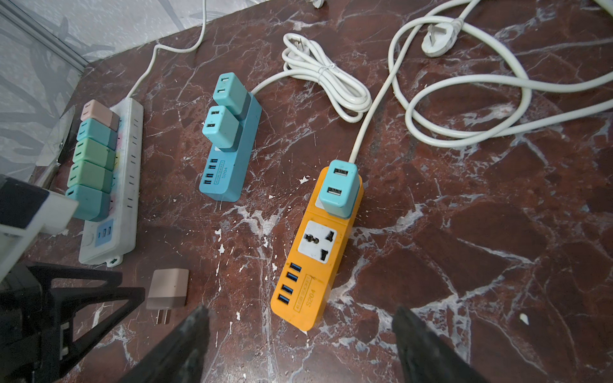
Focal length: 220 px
What lateral offset separates the white power strip at [131, 185] from the gripper's fingertips? Answer in mm. Number only. Use signs: + is left.
294
find the forward offset of the white power strip at [131, 185] from the fingertips along the approach axis
Answer in mm. Number only.
275
